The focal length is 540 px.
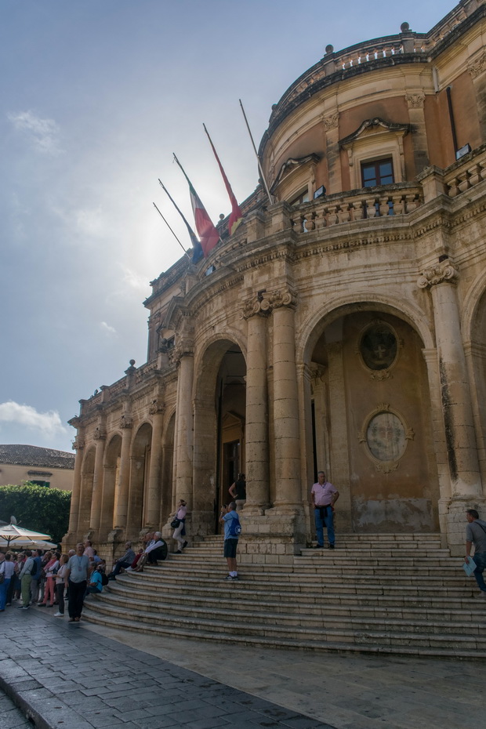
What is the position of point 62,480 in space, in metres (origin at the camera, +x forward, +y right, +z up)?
(53.78, -17.98, -11.58)

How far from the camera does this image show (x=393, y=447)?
14.1 meters

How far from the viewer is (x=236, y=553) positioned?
11.3m

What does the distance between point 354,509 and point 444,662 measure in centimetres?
769

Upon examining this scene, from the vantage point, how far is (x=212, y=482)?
15.8m

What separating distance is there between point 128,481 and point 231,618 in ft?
57.3

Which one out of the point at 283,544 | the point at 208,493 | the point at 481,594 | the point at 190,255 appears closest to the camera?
the point at 481,594

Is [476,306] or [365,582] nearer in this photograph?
[365,582]

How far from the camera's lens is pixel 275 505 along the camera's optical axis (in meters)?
11.9

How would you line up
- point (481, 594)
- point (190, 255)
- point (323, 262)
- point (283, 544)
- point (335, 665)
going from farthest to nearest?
1. point (190, 255)
2. point (323, 262)
3. point (283, 544)
4. point (481, 594)
5. point (335, 665)

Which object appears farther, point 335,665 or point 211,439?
point 211,439

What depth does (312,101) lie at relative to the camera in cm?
1828

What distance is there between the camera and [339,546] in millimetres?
11156

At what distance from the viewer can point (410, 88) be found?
16.7 metres

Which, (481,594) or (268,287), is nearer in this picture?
(481,594)

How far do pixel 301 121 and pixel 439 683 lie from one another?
57.8 feet

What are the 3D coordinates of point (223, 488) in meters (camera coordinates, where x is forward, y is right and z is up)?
(21.80, -0.81, -5.01)

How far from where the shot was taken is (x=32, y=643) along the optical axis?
332 inches

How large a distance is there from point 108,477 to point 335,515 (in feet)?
58.3

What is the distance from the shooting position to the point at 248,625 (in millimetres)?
8203

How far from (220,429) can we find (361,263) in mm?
6910

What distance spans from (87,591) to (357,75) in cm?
1692

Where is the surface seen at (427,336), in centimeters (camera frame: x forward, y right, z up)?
(1180, 403, 61)
